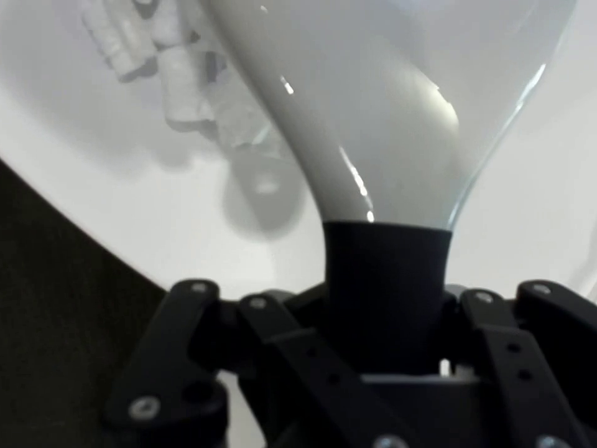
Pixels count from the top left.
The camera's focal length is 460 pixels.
What's nearer the camera in this picture, point <390, 74> or point <127, 145>?

point <390, 74>

Estimate the true distance between the brush at pixel <388, 118> and point <69, 307>. I need it in cm.

107.7 centimeters

depth check: the brush at pixel <388, 118> vs point <538, 130>, which is farther

point <538, 130>

